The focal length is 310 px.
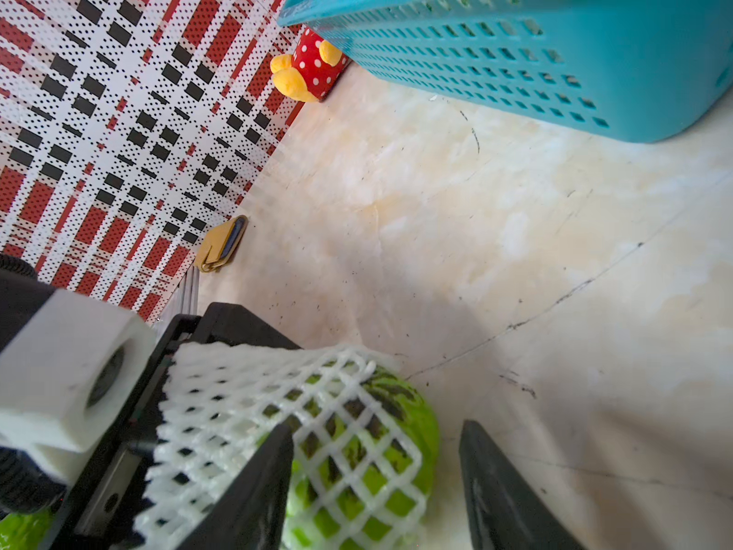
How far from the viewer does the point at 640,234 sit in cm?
11.4

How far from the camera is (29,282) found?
0.082 metres

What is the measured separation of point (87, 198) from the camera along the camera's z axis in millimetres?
508

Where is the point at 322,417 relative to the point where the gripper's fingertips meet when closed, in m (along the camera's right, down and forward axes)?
(-0.017, -0.004, 0.010)

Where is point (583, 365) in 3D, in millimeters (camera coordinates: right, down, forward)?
(80, 31, 112)

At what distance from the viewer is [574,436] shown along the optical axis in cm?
10.7

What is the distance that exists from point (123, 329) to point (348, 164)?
25.3 cm

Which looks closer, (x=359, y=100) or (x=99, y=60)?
(x=359, y=100)

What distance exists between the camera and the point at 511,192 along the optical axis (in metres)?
0.161

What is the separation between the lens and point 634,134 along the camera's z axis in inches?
4.63

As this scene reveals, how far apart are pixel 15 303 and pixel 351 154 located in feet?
0.894

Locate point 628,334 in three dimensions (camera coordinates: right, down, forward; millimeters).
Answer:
(91, 19, 106)

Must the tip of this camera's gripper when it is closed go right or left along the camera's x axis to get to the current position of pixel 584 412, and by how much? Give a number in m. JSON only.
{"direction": "right", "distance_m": 0.074}

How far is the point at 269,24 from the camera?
0.487 metres

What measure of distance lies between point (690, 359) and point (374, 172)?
223 millimetres

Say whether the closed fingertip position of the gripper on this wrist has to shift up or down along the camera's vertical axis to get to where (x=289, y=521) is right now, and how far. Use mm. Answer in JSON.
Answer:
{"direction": "down", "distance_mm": 22}

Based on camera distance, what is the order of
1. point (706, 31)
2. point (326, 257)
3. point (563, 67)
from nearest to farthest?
1. point (706, 31)
2. point (563, 67)
3. point (326, 257)

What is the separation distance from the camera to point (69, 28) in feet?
1.345

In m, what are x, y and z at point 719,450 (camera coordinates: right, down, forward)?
(0.097, 0.045, 0.084)

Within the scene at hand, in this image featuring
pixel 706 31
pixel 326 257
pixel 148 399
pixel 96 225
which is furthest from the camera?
pixel 96 225

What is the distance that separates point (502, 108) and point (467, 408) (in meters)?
0.153

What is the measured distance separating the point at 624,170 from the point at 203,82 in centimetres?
57.5

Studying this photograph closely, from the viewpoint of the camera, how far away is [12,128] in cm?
43.6

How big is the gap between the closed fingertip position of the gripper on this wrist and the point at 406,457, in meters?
0.015

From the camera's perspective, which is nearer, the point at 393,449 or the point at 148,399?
the point at 393,449

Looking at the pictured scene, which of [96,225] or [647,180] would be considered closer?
[647,180]

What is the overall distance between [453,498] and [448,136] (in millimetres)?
197
